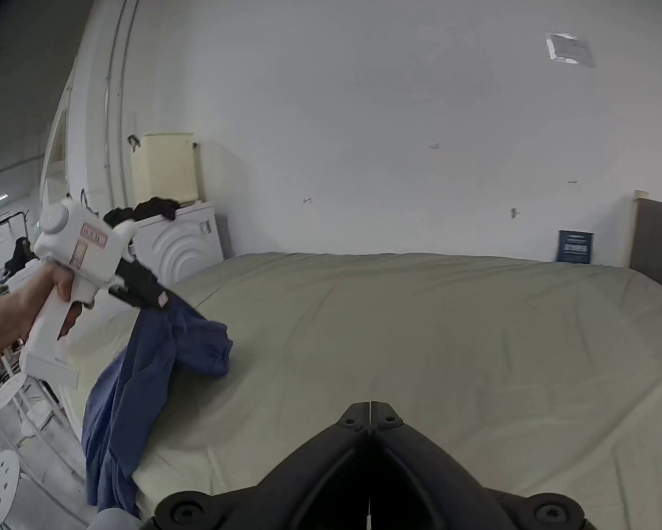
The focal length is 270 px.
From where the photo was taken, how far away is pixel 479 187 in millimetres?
978

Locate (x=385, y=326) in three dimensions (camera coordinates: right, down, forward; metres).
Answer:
(0.118, 0.135, 0.565)

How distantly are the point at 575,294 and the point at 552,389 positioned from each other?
42.9cm

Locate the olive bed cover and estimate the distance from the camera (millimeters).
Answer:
[431,347], 466 millimeters

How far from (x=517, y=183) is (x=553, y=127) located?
313mm

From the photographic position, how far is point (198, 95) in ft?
4.964

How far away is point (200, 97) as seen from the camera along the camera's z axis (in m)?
1.512

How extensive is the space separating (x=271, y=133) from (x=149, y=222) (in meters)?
0.780

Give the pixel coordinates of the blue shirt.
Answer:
(139, 384)

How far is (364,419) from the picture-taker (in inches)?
3.48

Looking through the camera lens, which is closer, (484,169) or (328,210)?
(484,169)

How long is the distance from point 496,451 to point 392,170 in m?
1.117

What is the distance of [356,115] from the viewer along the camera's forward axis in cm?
112.6

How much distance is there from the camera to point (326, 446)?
0.237ft

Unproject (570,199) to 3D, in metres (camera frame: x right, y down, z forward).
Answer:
(0.988, -0.313, 0.788)

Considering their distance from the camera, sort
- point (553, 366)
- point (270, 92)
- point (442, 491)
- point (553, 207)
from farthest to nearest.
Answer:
point (270, 92) > point (553, 207) > point (553, 366) > point (442, 491)

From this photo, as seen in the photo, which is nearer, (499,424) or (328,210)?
(499,424)

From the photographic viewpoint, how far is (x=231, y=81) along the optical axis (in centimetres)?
136.8

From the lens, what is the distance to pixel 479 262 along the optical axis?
0.882m
